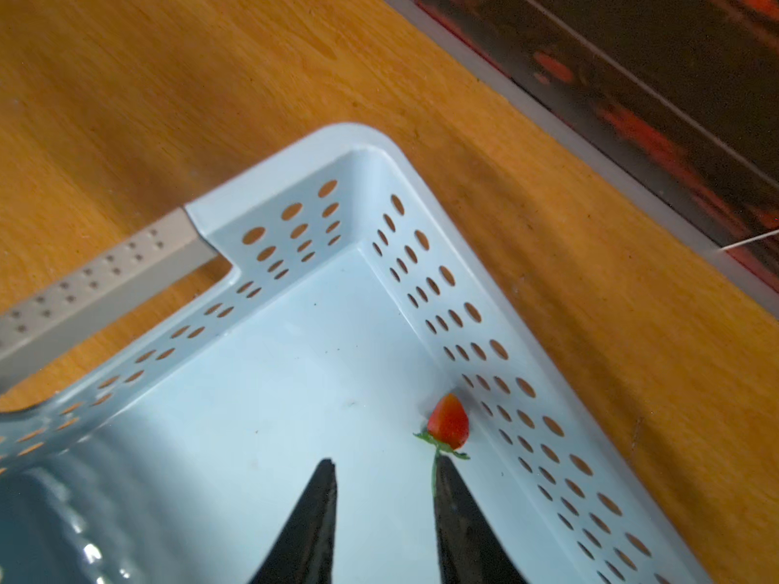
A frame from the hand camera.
<question>How much should the hand move in the plane perpendicular to the gripper's axis to point right at the basket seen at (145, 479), in meters? Count right and up as positive.</question>
<answer>[-0.120, -0.071]</answer>
